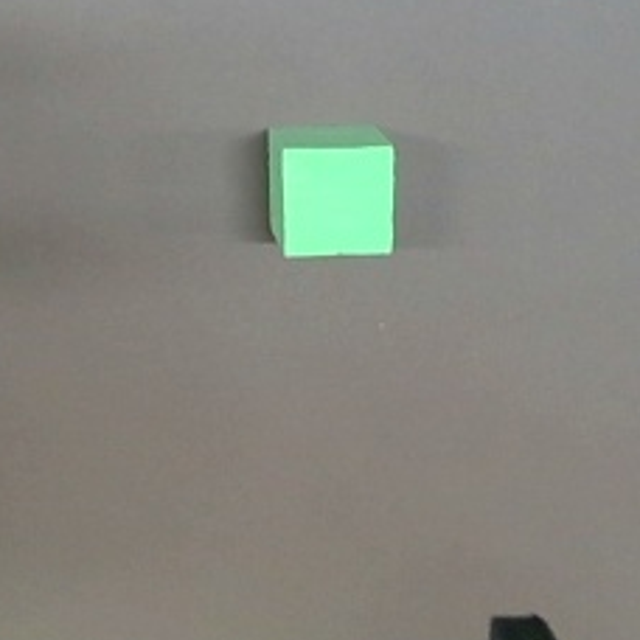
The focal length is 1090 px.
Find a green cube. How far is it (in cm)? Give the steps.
Position in the image: (329, 169)
Edge pixels: (270, 192), (391, 192)
Apparent size = 391 - 270 = 121 px
True size ~ 6.3 cm
Distance from the camera = focal length * true size / apparent size = 1090 * 6.3 / 121 = 56.8 cm
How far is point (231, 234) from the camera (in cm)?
63.5
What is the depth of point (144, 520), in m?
0.687
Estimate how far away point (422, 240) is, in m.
0.642
